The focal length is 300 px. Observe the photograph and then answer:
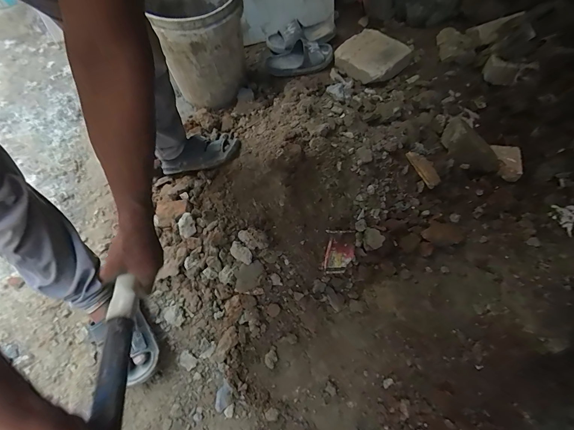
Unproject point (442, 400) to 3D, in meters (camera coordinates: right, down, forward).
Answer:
(0.368, 0.440, 0.703)

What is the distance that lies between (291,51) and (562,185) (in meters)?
1.025

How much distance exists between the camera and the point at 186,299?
0.733m

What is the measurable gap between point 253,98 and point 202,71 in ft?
0.598

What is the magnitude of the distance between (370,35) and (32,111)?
141.5cm

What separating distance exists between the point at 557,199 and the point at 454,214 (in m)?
0.326

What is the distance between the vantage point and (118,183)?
373mm

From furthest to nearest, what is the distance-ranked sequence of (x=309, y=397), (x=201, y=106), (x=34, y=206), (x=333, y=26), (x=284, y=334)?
(x=333, y=26) > (x=201, y=106) > (x=284, y=334) > (x=309, y=397) > (x=34, y=206)

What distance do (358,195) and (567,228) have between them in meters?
0.587

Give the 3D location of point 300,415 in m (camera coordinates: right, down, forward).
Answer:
(0.030, 0.428, 0.632)

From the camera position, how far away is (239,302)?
697mm

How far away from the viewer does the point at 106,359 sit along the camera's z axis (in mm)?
342

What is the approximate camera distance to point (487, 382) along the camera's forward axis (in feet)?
2.442

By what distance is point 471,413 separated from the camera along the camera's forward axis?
72.8cm

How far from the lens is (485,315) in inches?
28.99

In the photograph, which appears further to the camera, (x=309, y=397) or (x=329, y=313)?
(x=329, y=313)

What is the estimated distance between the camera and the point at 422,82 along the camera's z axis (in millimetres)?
1115

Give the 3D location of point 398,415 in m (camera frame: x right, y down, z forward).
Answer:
(0.247, 0.444, 0.657)

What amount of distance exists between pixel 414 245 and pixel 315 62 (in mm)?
802

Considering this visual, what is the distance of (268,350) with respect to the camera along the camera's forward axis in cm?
69.2

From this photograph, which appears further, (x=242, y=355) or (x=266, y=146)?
(x=266, y=146)

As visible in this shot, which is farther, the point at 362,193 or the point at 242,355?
the point at 362,193

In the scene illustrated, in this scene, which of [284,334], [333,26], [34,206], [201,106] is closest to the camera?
[34,206]
